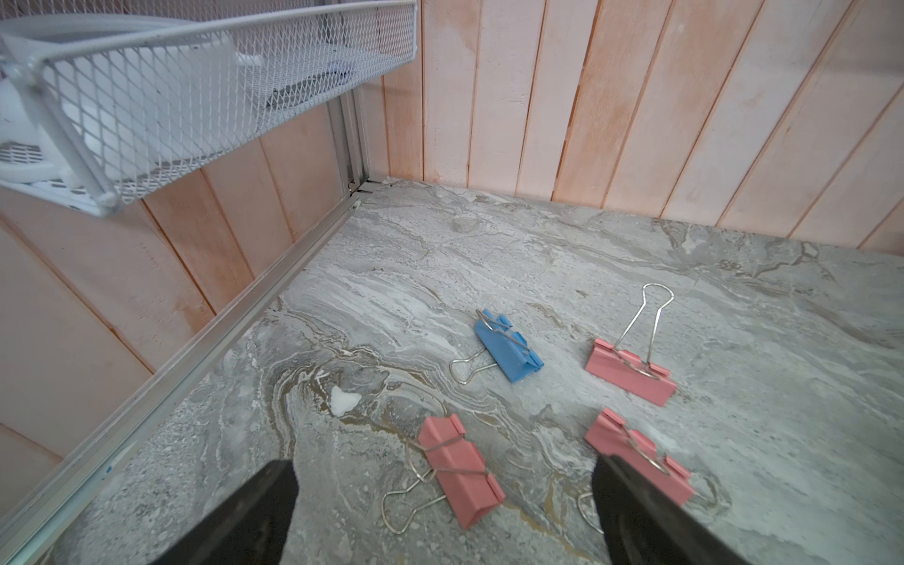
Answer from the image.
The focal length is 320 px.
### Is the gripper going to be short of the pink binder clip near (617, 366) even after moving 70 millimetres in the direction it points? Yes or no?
Yes.

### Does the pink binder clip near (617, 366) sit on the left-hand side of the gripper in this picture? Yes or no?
No.

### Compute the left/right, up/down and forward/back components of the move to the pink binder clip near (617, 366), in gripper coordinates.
Right by 117 millimetres, down by 51 millimetres, forward by 106 millimetres.

